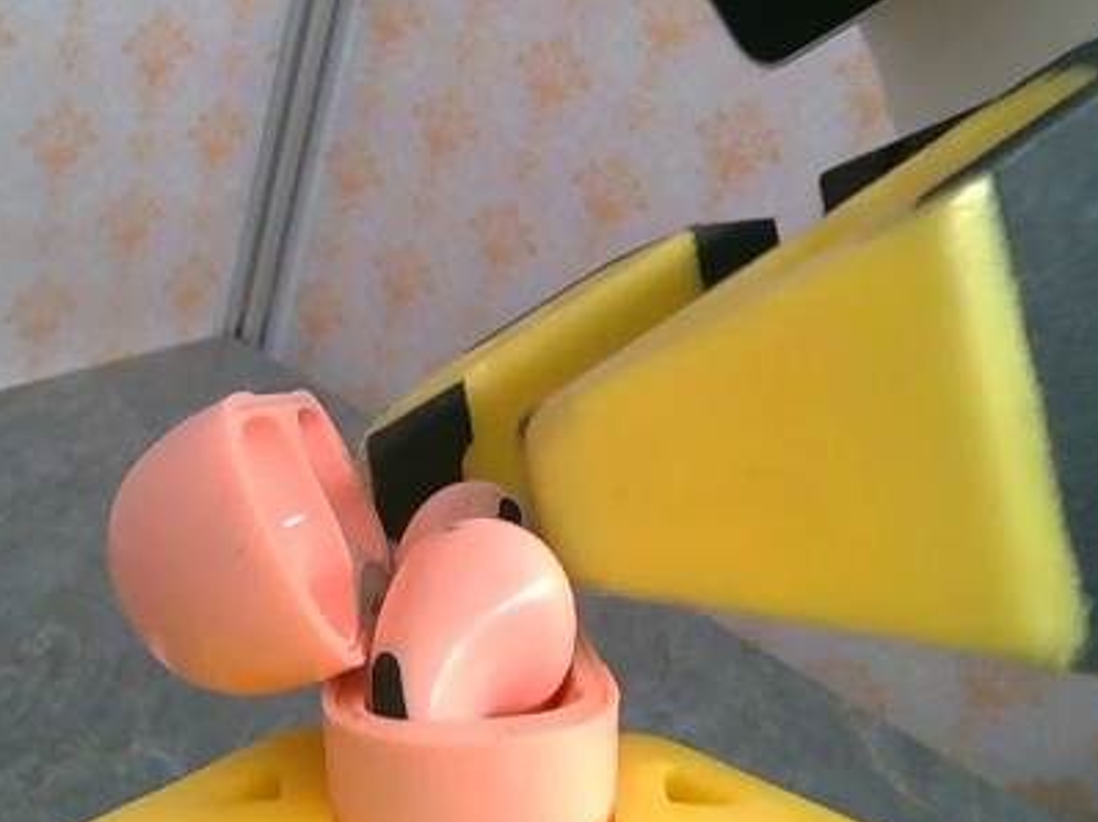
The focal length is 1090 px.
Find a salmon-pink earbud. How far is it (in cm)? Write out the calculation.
Location: (478, 627)
Edges: (379, 619), (575, 619)
Size in the image = 575 - 379 = 196 px
True size ~ 1.4 cm
Distance = focal length * true size / size in the image = 1090 * 1.4 / 196 = 7.8 cm
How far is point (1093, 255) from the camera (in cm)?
7.6
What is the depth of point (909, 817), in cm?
58.8
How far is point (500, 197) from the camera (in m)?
0.79
